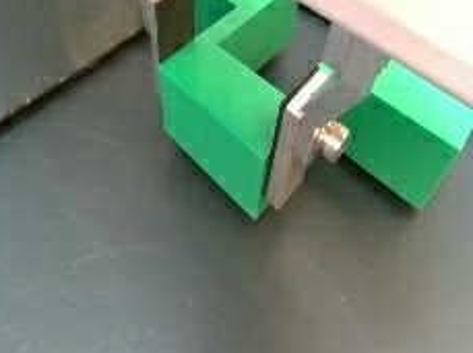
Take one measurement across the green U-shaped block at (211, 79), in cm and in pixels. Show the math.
Physical size ≈ 5.8 cm
Endpoints: (159, 71), (279, 91)
Size in the image = √((279 − 159)² + (91 − 71)²) = 122 px
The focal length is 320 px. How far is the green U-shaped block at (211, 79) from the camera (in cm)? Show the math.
Depth = focal length × physical size ÷ size in the image = 320 × 5.8 ÷ 122 = 15.2 cm
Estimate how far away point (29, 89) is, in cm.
18.2
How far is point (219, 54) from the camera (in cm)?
16.4
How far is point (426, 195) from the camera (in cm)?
15.1
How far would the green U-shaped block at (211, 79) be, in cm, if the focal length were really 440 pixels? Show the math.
Depth = focal length × physical size ÷ size in the image = 440 × 5.8 ÷ 122 = 20.9 cm
